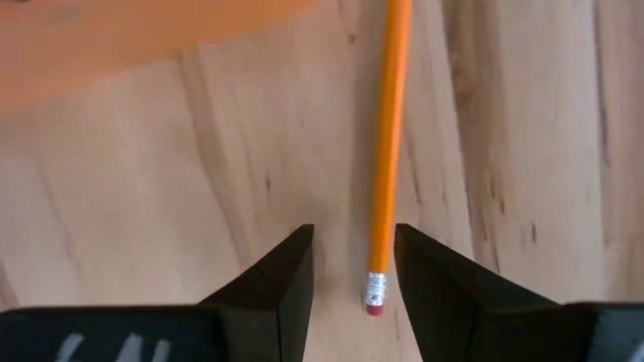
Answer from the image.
Prompt: How much reach is still needed along the approach axis to get level with the orange pencil? In inches, please.
Response: 0.9 inches

Prompt: Give me the in-plane correction for aiming the gripper at the orange pencil. In inches, please.
Response: 0.5 inches to the right, then 2.7 inches up

